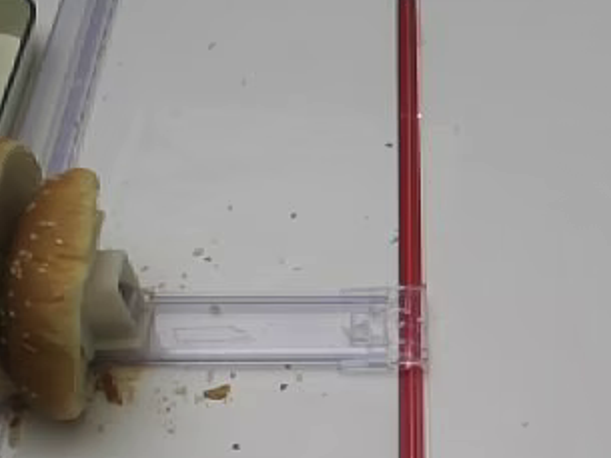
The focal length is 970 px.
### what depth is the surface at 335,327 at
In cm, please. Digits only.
39.2

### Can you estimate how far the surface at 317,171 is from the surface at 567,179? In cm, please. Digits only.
11.2

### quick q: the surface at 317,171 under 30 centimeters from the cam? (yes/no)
no

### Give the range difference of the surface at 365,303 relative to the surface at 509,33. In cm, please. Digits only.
-9.0

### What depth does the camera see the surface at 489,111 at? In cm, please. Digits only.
45.5

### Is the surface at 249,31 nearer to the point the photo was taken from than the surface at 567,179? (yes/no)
no

